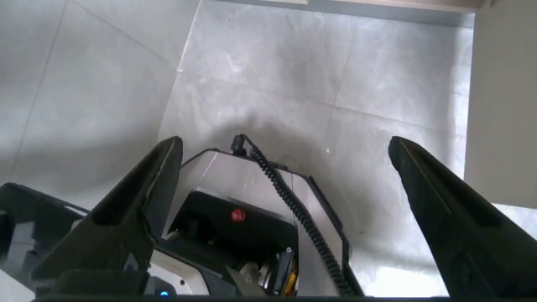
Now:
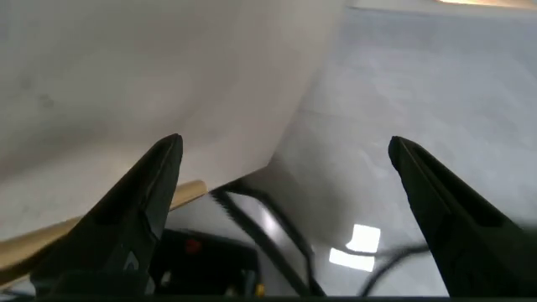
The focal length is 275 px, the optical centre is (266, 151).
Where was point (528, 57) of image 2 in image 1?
out of view
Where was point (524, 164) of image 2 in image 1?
out of view
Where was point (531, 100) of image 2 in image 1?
out of view
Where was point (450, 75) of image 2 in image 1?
out of view
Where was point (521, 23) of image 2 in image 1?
out of view
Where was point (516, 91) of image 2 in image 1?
out of view
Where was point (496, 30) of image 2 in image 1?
out of view
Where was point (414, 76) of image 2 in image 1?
out of view
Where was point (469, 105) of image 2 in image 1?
out of view
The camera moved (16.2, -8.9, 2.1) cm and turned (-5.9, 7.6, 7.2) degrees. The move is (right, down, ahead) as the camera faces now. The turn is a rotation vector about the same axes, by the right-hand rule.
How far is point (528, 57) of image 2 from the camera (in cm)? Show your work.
In image 1: out of view, so can't triangulate
Depth ~ 60.0 cm
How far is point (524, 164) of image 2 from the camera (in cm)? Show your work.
In image 1: out of view, so can't triangulate
Depth ~ 61.6 cm
